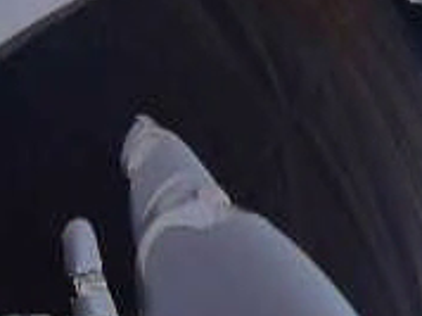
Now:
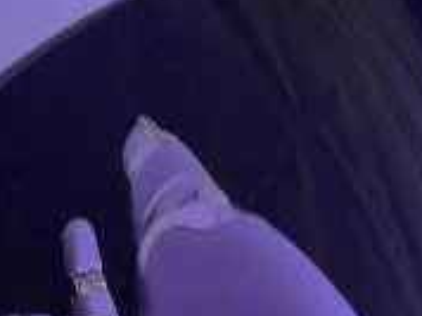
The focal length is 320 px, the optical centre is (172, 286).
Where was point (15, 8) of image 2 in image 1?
out of view
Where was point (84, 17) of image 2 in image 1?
[61, 8]
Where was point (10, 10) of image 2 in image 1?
out of view
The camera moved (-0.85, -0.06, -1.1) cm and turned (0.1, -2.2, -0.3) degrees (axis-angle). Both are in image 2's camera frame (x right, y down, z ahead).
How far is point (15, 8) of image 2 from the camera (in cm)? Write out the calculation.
In image 1: out of view, so can't triangulate
Depth ≈ 18.5 cm
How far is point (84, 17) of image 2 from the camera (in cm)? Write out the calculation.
In image 1: (61, 8)
Lens distortion: too large to triangulate
Depth ≈ 27.0 cm
